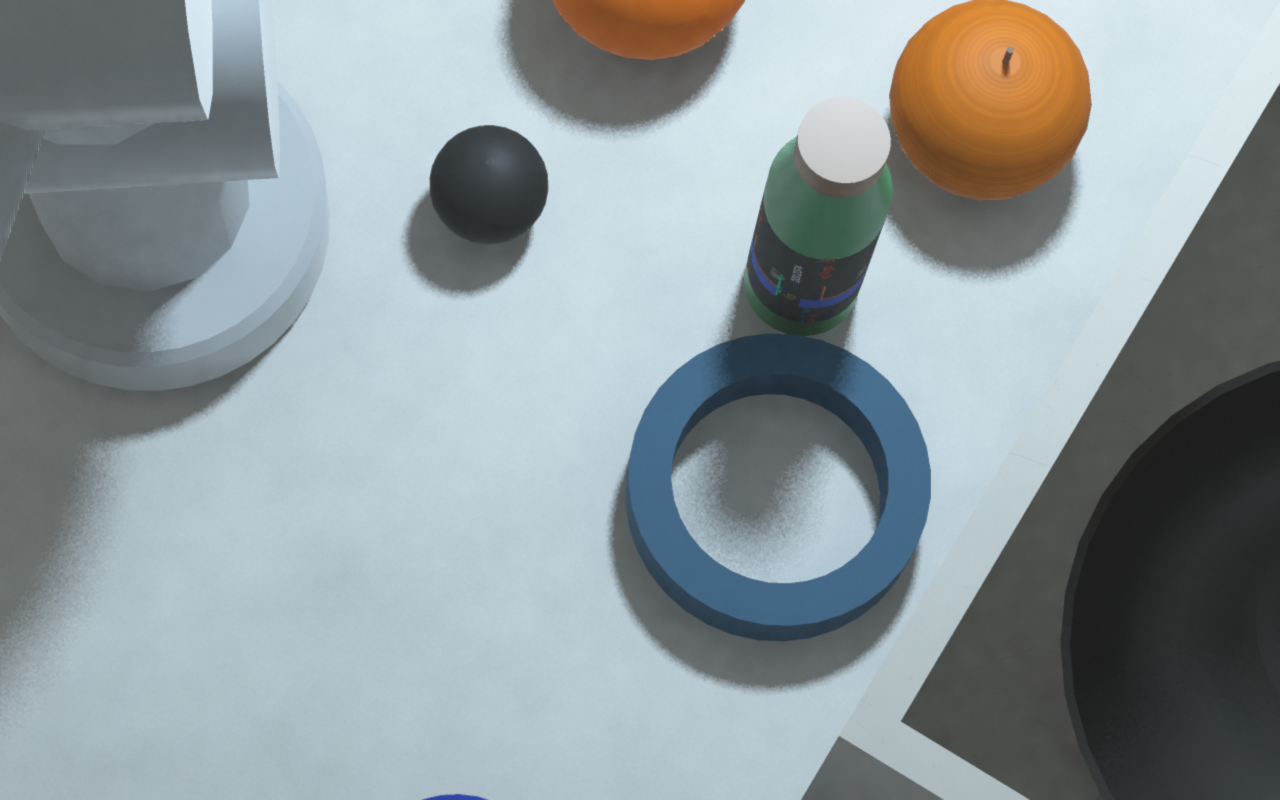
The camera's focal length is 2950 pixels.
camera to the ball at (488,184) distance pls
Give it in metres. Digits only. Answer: 1.036
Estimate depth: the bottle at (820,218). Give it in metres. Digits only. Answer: 0.969
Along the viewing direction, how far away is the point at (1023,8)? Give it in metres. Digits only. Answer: 1.050
